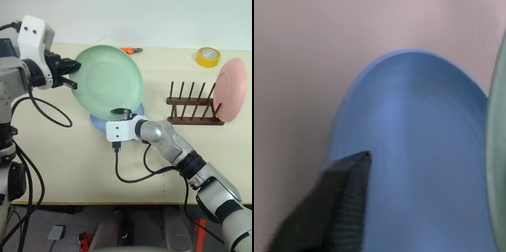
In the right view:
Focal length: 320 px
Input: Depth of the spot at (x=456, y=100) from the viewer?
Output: The spot at (x=456, y=100) sits about 22.6 cm away.
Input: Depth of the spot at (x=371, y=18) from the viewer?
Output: The spot at (x=371, y=18) sits about 20.3 cm away.
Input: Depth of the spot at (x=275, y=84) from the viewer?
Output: The spot at (x=275, y=84) sits about 14.8 cm away.
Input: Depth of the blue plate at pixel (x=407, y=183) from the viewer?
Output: The blue plate at pixel (x=407, y=183) sits about 17.6 cm away.
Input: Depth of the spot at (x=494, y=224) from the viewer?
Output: The spot at (x=494, y=224) sits about 8.3 cm away.
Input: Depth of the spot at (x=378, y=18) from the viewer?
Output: The spot at (x=378, y=18) sits about 20.9 cm away.
